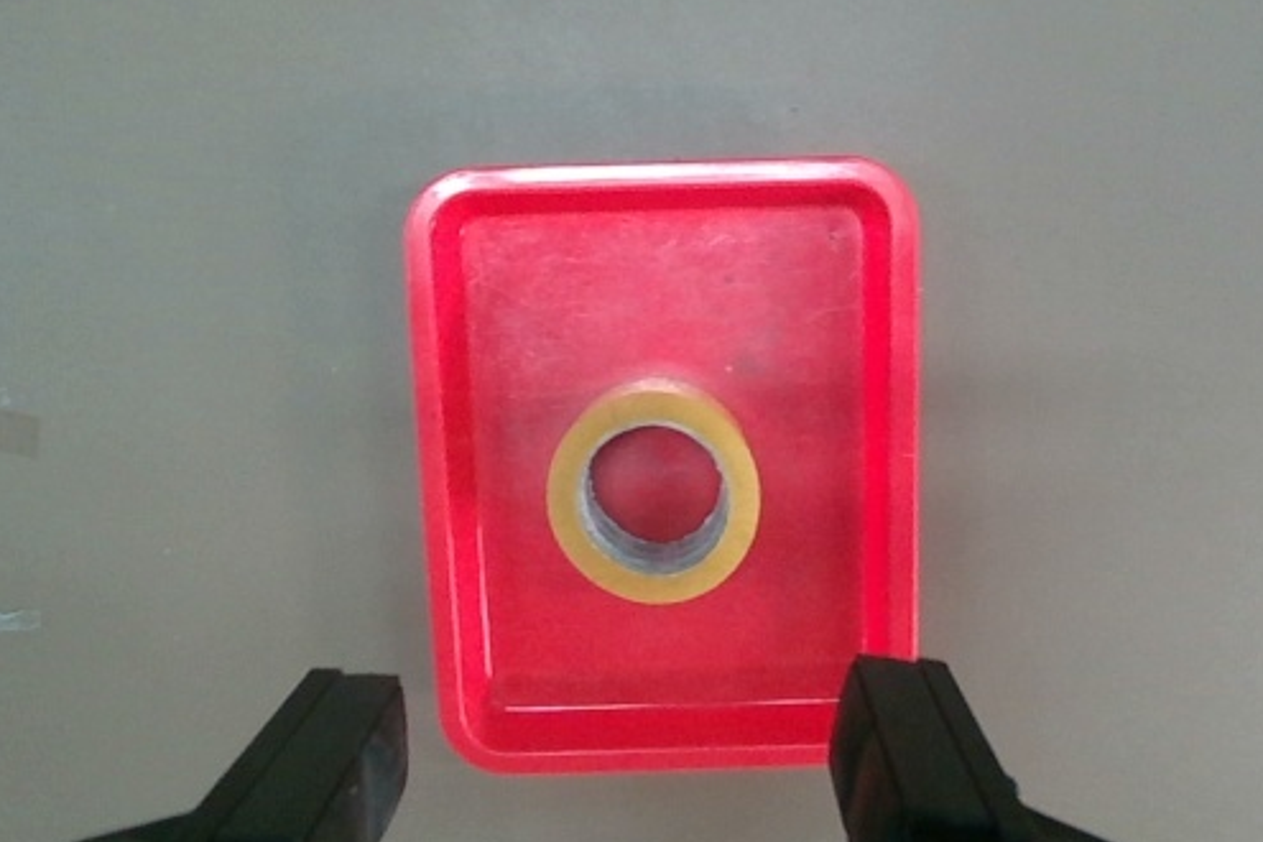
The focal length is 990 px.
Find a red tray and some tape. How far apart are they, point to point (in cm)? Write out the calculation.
Red tray: at (664, 353), depth ≈ 54.6 cm
Tape: at (659, 572), depth ≈ 52.1 cm
Difference in the image plane ≈ 11.6 cm
Depth difference = 54.6 - 52.1 = 2.5 cm
Total distance = sqrt(difference in the image plane^2 + depth difference^2) = sqrt(11.6^2 + 2.5^2) = 11.9 cm
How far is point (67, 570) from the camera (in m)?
0.565
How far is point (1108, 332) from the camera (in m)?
0.544
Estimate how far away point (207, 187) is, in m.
0.535
